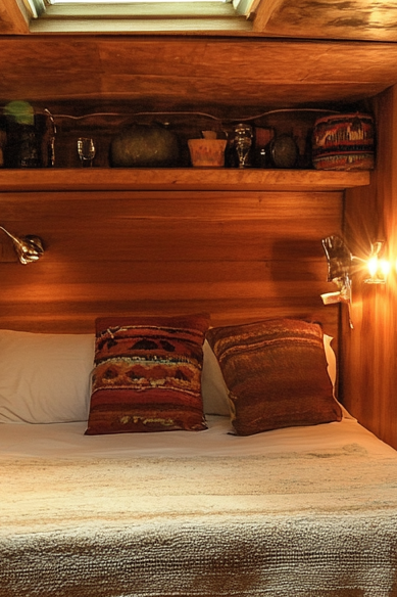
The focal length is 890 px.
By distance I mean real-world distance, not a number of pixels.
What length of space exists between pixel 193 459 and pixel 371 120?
169 cm

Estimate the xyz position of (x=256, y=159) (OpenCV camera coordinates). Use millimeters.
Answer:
(245, -578, 3939)

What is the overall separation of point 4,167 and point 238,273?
3.67 ft

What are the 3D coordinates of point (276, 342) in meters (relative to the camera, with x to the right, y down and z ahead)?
(0.30, 0.18, 3.53)

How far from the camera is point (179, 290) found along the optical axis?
406 centimetres

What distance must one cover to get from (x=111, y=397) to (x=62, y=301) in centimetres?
79

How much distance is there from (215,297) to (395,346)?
39.6 inches

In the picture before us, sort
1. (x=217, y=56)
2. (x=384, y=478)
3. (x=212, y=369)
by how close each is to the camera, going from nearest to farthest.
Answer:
1. (x=384, y=478)
2. (x=217, y=56)
3. (x=212, y=369)

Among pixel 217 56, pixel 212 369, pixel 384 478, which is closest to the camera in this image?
pixel 384 478

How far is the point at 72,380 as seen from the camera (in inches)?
142

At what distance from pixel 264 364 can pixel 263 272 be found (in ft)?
2.46

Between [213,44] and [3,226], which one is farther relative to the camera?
[3,226]

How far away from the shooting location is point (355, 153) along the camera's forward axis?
3722 mm

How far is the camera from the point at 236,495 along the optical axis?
236cm

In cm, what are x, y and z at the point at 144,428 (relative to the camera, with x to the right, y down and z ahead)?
(-20, 49, 333)

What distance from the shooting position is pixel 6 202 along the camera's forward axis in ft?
13.2

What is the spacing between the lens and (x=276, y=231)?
4.11 meters

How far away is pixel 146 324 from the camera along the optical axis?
12.0 ft

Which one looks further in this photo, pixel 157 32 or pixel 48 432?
pixel 48 432

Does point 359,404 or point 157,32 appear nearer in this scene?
point 157,32

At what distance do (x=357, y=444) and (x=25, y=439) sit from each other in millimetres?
1191

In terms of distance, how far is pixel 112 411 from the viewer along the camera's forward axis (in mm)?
3352

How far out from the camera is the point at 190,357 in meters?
3.55
